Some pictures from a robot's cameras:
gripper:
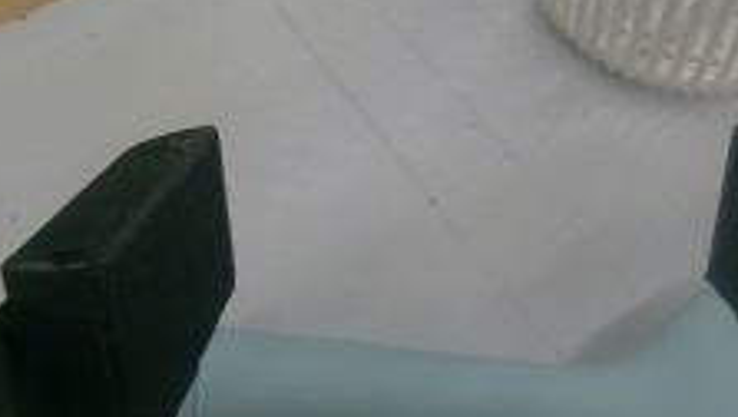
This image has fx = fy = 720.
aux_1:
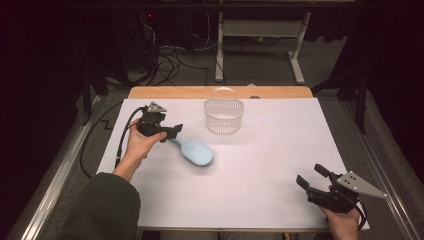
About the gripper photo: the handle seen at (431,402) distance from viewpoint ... 162 millimetres
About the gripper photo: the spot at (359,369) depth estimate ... 167 millimetres
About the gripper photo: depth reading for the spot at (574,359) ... 191 millimetres
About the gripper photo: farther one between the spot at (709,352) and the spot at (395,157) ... The spot at (395,157)
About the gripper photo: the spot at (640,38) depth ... 217 millimetres
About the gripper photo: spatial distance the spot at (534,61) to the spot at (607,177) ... 52 millimetres
